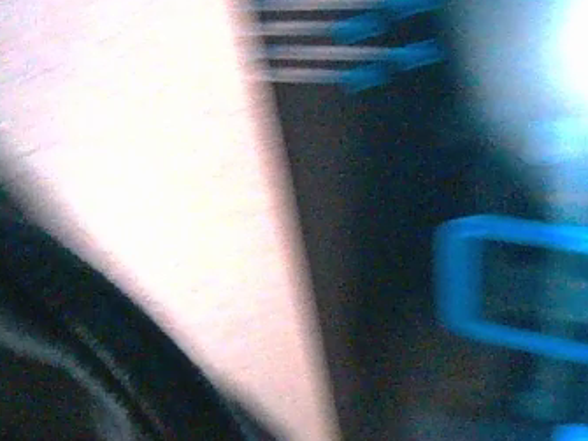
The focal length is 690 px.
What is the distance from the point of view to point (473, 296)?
1.893ft

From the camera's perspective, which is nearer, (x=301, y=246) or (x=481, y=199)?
(x=481, y=199)

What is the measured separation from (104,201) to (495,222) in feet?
0.957

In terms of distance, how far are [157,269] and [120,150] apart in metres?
0.090

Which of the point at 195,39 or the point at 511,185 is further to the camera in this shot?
the point at 511,185

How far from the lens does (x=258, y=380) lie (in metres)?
0.610

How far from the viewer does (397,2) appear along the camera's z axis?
450 millimetres

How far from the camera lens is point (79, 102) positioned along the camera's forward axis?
0.369 meters

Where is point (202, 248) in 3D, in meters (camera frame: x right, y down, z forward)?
(-0.067, 0.021, 0.499)

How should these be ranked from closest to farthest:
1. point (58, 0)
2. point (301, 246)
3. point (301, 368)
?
point (58, 0), point (301, 246), point (301, 368)

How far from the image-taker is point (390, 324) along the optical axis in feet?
2.105

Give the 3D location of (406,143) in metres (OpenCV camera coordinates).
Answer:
(0.082, -0.057, 0.514)

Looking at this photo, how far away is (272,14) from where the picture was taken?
19.45 inches

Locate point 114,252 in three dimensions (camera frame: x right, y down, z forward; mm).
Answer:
(-110, 19, 412)

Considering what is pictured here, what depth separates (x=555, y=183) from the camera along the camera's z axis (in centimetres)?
48.3

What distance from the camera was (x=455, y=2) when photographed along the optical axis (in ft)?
1.428

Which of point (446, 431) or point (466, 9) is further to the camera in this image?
point (446, 431)

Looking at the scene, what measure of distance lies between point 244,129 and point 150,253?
134mm

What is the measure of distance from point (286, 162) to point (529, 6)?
0.745 ft

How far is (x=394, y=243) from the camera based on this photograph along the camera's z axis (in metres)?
0.578

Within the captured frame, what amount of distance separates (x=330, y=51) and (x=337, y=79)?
22 mm

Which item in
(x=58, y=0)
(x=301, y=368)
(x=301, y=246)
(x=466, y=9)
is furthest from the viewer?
(x=301, y=368)

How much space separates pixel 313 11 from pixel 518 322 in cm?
30.1
